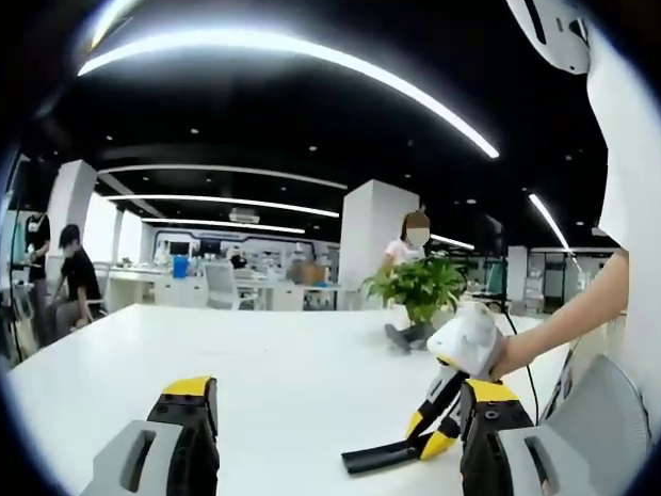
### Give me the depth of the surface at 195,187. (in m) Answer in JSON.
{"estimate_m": 3.797}

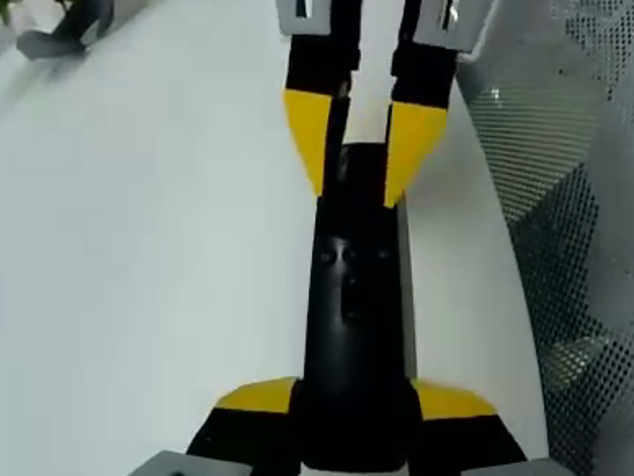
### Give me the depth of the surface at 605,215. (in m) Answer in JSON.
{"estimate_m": 0.147}

